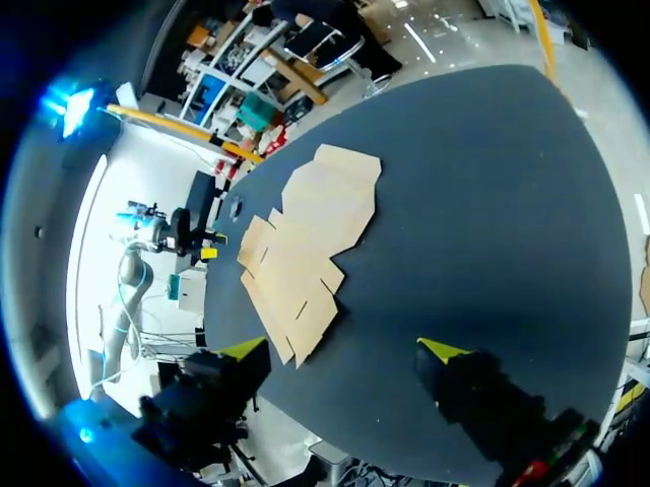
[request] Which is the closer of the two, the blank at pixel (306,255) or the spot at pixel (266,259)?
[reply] The blank at pixel (306,255)
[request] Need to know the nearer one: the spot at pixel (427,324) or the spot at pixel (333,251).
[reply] The spot at pixel (427,324)
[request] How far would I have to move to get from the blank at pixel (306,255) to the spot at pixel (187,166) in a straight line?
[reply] Approx. 355.6 centimeters
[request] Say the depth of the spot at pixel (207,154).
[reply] Approx. 280.1 centimeters
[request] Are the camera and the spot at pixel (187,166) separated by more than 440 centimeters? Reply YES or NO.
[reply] NO
